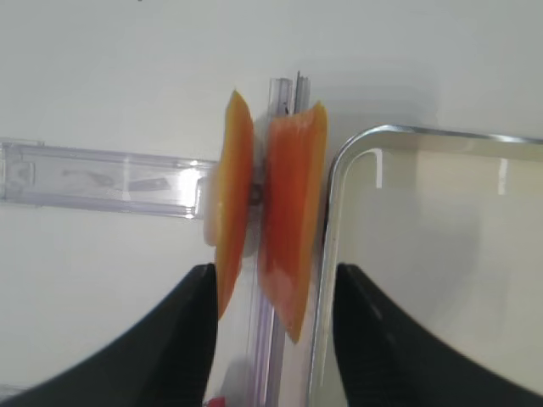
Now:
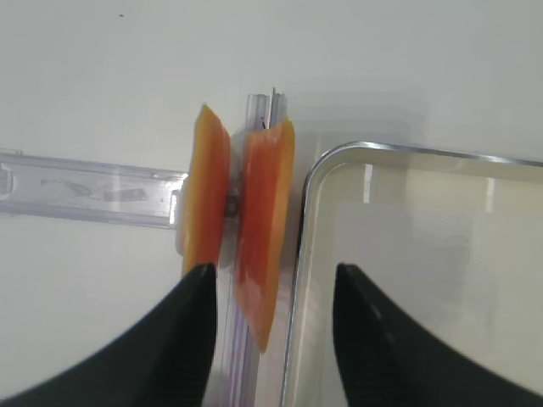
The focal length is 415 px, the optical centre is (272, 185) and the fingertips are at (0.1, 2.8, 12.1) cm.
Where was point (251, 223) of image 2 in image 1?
[278, 211]
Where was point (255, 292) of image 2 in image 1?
[285, 282]
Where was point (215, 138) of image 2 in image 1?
[245, 125]
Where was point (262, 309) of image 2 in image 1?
[294, 298]
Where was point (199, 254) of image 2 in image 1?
[230, 244]
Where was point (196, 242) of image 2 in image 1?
[227, 231]
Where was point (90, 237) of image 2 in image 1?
[115, 228]
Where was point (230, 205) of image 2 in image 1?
[254, 193]
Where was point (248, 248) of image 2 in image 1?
[275, 237]
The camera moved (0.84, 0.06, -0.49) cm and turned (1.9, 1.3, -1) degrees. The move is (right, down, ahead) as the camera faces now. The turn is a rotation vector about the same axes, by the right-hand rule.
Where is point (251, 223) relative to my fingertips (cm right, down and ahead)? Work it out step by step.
In image 1: (278, 211)
Lens distortion: small
Without the rotation = (278, 211) rotated by (-1.9, -1.3, 1) degrees = (268, 225)
Parallax in x = 268 - 251 = 17 px
Pixels from centre = 268 - 272 = -4 px
Depth = (focal length * move right - pixels from centre * move ahead) / parallax = (415 * 0.84 - (-4) * (-0.49)) / 17 = (348.6 - 1.96) / 17 = 346.64 / 17 = 20.4 cm
Right of the camera = (x - centre x) * depth / focal length = (251 - 272) * 20.4 / 415 = -1.0 cm
Down from the camera = (y - centre y) * depth / focal length = (223 - 185) * 20.4 / 415 = 1.9 cm
Offset = (right, down, depth) - fingertips = (-1.0, 1.9, 20.4) - (0.1, 2.8, 12.1) = (-1.1, -0.9, 8.3) cm
Would closing now pinch that exact spot? no
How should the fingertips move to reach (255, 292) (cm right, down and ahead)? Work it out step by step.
In image 1: (285, 282)
Lens distortion: small
Without the rotation = (285, 282) rotated by (-1.9, -1.3, 1) degrees = (274, 297)
Parallax in x = 274 - 255 = 19 px
Pixels from centre = 274 - 272 = 2 px
Depth = (focal length * move right - pixels from centre * move ahead) / parallax = (415 * 0.84 - 2 * (-0.49)) / 19 = (348.6 - (-0.98)) / 19 = 349.58 / 19 = 18.4 cm
Right of the camera = (x - centre x) * depth / focal length = (255 - 272) * 18.4 / 415 = -0.8 cm
Down from the camera = (y - centre y) * depth / focal length = (292 - 185) * 18.4 / 415 = 4.7 cm
Offset = (right, down, depth) - fingertips = (-0.8, 4.7, 18.4) - (0.1, 2.8, 12.1) = (-0.9, 1.9, 6.3) cm
Would closing now pinch that exact spot? no
